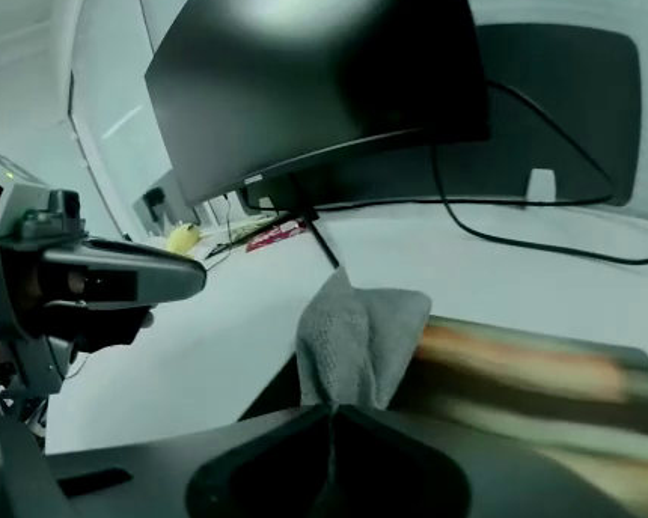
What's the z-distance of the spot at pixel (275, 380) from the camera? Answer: 14.6 cm or so.
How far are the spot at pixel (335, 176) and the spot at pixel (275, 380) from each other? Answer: Around 40.0 cm.
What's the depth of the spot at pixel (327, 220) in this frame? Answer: Roughly 42.9 cm from the viewpoint.
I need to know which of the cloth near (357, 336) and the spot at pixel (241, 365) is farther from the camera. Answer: The spot at pixel (241, 365) is farther.
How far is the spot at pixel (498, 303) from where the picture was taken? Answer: It's 14.7 cm away.
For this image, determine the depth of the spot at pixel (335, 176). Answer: Close to 45.2 cm.
